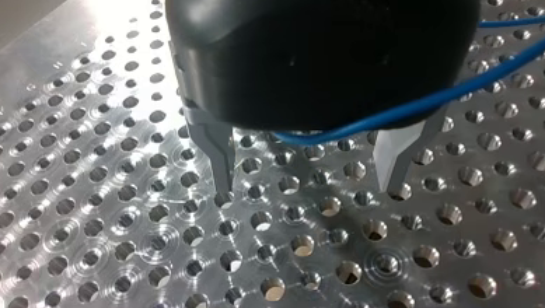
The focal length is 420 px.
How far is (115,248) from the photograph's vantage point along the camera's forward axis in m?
0.17

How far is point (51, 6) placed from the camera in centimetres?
29.0

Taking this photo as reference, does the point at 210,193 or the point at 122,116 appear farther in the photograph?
the point at 122,116

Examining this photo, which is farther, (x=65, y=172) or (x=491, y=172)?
(x=65, y=172)

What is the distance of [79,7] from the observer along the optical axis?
0.28 m

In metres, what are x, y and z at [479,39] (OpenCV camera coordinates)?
(0.103, -0.056, 0.213)

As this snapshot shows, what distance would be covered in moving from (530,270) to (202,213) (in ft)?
0.41

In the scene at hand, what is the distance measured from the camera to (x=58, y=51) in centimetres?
26.0

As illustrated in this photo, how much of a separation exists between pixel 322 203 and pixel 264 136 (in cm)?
4.5

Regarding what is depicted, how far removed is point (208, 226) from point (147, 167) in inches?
1.78

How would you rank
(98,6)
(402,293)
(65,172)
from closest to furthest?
(402,293), (65,172), (98,6)

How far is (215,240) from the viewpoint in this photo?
170mm

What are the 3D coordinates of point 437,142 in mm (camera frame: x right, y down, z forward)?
(71, -5, 182)

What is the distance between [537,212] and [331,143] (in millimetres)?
83

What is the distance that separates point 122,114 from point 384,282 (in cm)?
15.1

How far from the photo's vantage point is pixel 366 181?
17.6cm

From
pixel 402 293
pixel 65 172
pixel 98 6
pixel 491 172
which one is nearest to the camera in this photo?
pixel 402 293

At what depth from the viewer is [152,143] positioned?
0.20 meters

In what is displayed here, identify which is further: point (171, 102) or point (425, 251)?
point (171, 102)

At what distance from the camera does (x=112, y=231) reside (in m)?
0.18

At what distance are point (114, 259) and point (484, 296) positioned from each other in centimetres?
14.0

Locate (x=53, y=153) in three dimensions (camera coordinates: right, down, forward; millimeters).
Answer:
(-108, 0, 211)

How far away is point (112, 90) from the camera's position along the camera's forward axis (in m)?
0.23
